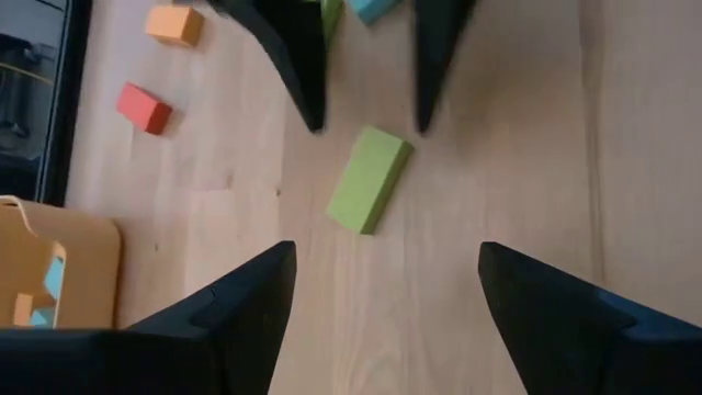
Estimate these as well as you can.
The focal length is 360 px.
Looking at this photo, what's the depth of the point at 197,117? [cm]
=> Around 30.6 centimetres.
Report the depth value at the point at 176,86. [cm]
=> Roughly 32.7 centimetres from the viewpoint.
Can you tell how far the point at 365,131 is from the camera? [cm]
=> It's 21.6 centimetres away.
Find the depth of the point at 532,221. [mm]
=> Maybe 179 millimetres.
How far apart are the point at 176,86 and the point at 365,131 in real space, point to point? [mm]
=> My estimate is 214 millimetres.
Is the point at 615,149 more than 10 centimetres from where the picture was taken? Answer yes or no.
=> Yes.
